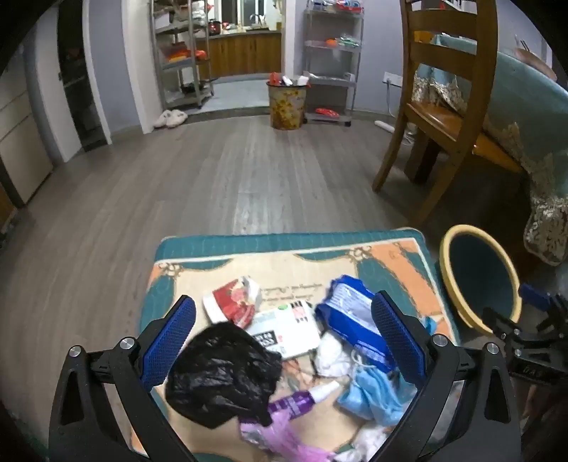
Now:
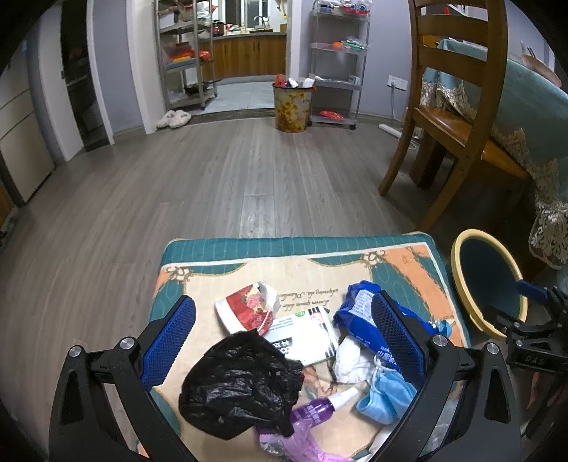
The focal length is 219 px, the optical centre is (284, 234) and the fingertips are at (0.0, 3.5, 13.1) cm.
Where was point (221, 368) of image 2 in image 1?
[203, 357]
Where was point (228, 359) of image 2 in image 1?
[208, 348]
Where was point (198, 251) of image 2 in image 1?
[189, 248]
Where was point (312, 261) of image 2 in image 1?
[297, 256]
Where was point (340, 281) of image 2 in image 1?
[324, 276]
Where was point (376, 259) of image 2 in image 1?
[362, 254]
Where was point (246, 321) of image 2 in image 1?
[229, 314]
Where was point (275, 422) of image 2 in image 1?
[254, 411]
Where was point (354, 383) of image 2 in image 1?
[336, 377]
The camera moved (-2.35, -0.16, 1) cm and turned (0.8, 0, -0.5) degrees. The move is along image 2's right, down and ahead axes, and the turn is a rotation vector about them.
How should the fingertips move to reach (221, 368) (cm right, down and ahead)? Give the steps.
Same point in image 1: (203, 357)
Lens distortion: too large to triangulate
Estimated depth ≈ 17.5 cm
Right of the camera ≈ -6.1 cm
Down from the camera ≈ 12.9 cm
Offset = (right, down, depth) − fingertips = (-6.1, 12.9, 17.5) − (0.0, 3.5, 13.1) = (-6.1, 9.4, 4.4) cm
If I closed now, would that point be between the fingertips? no
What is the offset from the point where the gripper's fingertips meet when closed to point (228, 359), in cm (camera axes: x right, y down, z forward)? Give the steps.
Same point in image 1: (208, 348)
Lens distortion: too large to triangulate
Estimated depth ≈ 17.6 cm
Right of the camera ≈ -5.3 cm
Down from the camera ≈ 11.6 cm
Offset = (right, down, depth) − fingertips = (-5.3, 11.6, 17.6) − (0.0, 3.5, 13.1) = (-5.3, 8.1, 4.5) cm
If I closed now, would that point be between the fingertips? no
